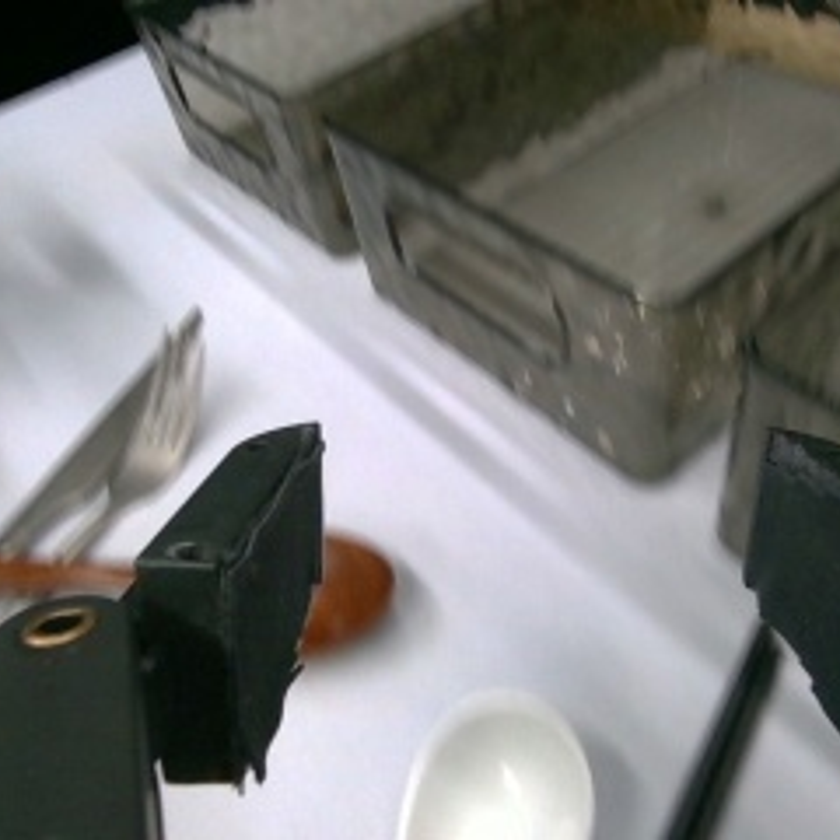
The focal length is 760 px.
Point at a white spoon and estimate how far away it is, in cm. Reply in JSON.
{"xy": [502, 771], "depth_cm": 17.3}
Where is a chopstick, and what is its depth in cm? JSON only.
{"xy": [722, 736], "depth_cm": 18.3}
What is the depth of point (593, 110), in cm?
35.0
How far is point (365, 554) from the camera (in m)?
0.213
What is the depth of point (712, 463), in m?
0.236
